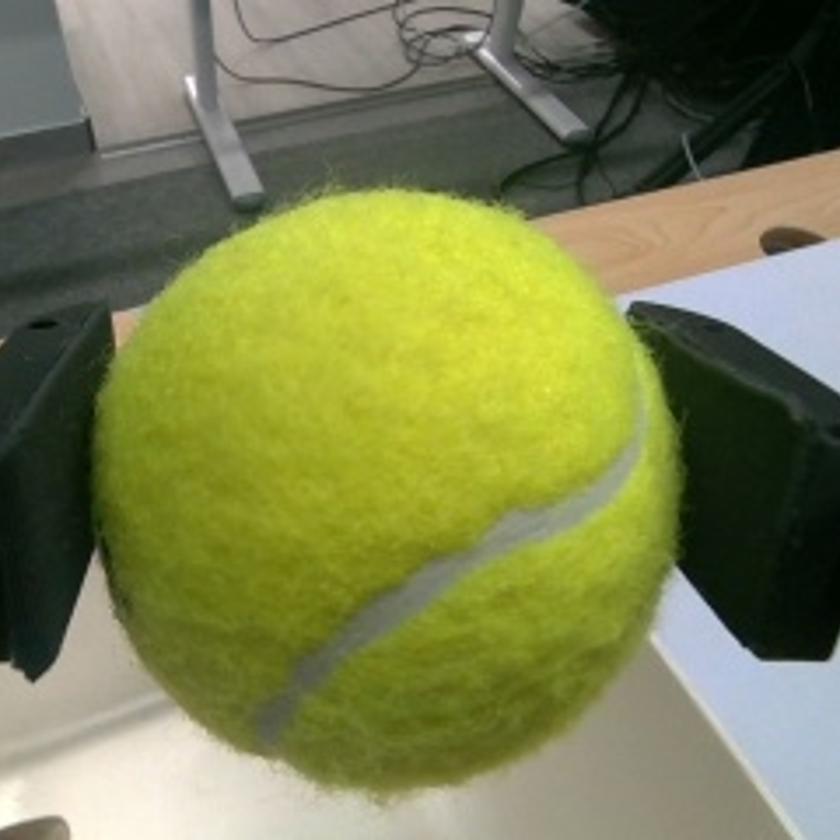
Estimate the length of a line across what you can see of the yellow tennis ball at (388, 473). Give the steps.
Physical size: about 5.4 cm
Edges: (388, 190), (388, 789)
Size in pixels = 789 - 190 = 599 px
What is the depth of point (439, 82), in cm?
194.7
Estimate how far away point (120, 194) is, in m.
1.604
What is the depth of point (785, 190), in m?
0.541
